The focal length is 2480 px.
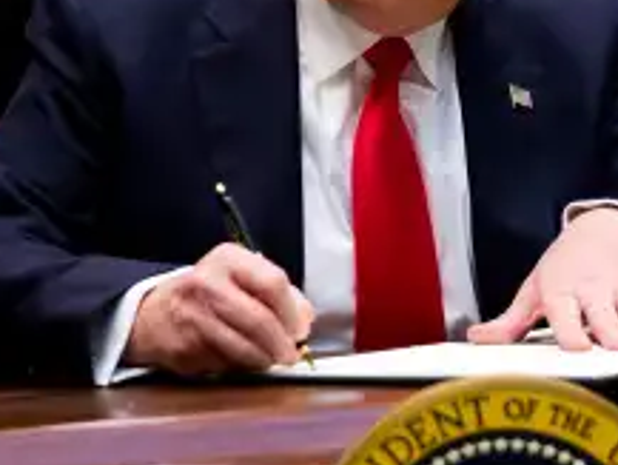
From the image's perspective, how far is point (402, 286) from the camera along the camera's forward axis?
7.29ft

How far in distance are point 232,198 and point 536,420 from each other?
29.4 inches

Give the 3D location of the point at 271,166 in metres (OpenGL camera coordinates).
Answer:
(-0.03, 0.06, -2.26)

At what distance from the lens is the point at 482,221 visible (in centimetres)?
228

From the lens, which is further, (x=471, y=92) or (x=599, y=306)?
(x=471, y=92)

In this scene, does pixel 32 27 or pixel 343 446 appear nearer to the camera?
pixel 343 446

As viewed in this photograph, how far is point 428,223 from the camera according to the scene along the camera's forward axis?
7.38 ft

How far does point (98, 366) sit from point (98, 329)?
0.03m

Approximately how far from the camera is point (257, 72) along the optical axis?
2.29 metres

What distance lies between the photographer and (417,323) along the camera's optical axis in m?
2.23

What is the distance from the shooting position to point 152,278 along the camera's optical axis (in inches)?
79.3

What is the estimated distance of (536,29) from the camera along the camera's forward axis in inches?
94.8

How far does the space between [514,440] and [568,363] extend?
0.60 feet

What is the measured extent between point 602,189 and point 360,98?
10.5 inches

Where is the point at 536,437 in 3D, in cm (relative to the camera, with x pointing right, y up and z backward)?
(14, -13, -155)

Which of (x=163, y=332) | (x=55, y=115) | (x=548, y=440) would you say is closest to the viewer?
(x=548, y=440)

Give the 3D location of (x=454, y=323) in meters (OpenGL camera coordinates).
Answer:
(0.13, -0.08, -2.25)

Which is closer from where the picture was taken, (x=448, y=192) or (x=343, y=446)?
(x=343, y=446)

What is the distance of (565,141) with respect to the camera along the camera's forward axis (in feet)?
7.73

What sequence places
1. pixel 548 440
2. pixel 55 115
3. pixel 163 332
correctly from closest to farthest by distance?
pixel 548 440 < pixel 163 332 < pixel 55 115

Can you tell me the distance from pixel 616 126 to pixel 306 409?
0.89 metres

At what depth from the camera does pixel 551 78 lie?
237 cm

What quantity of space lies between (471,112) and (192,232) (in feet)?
0.95
